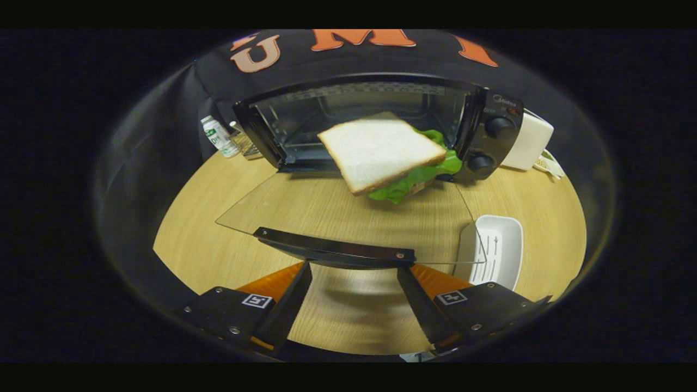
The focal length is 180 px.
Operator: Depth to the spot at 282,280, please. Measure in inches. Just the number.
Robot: 4.2
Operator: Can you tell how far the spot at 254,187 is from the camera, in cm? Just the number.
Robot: 34.2
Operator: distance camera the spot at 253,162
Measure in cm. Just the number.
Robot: 40.9
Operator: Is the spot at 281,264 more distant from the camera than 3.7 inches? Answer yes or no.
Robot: yes
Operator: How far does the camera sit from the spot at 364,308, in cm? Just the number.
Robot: 17.4
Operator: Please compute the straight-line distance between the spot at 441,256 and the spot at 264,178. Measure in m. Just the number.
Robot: 0.370
